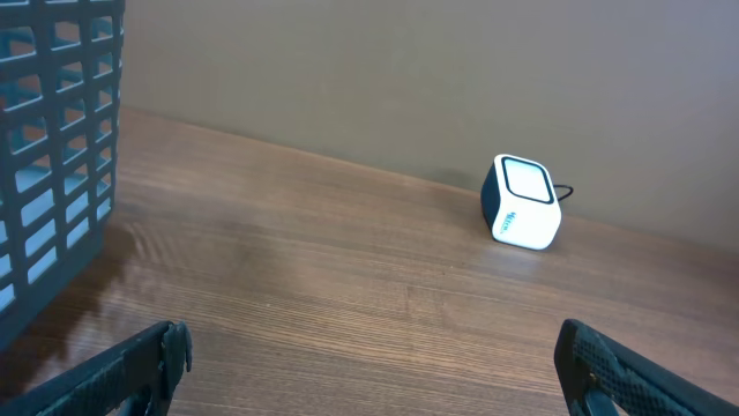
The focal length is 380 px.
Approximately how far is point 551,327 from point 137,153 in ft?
1.77

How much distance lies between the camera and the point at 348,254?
0.41 m

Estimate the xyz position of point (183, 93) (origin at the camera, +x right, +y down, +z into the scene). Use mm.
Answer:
(-300, -184, 593)

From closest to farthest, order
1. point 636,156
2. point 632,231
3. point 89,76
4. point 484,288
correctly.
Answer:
point 89,76
point 484,288
point 636,156
point 632,231

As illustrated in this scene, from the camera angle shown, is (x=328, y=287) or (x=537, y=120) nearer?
(x=328, y=287)

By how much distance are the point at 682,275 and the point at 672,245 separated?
0.379 feet

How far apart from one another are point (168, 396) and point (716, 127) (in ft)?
2.64

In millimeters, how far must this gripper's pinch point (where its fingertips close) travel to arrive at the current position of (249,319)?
241

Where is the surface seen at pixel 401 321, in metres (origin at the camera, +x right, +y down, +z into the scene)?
(0.028, 0.105, 0.348)

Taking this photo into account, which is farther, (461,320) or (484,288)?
(484,288)

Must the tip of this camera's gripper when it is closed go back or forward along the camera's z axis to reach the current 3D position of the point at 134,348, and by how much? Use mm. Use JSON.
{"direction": "back", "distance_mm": 18}

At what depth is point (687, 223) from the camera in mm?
687

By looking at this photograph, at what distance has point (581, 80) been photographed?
0.57 m

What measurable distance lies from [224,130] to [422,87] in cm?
33.1

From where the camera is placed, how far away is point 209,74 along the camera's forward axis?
1.899ft

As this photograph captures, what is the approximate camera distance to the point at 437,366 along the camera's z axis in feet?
1.03

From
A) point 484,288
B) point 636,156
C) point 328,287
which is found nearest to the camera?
point 328,287

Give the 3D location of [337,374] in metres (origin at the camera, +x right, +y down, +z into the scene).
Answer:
(-0.025, 0.127, 0.285)

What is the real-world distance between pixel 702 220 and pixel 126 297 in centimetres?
89.3

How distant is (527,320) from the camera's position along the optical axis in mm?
392

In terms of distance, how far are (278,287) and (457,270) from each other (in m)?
0.21

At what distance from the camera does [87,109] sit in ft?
0.78

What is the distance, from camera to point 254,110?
0.60m

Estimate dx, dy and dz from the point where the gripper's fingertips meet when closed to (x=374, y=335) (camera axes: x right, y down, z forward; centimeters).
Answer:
(0.4, 7.7, 23.2)

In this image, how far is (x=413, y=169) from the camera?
651mm

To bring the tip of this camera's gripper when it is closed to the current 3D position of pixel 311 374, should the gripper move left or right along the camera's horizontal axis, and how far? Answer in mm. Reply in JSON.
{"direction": "left", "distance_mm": 44}

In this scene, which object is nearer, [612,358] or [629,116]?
[612,358]
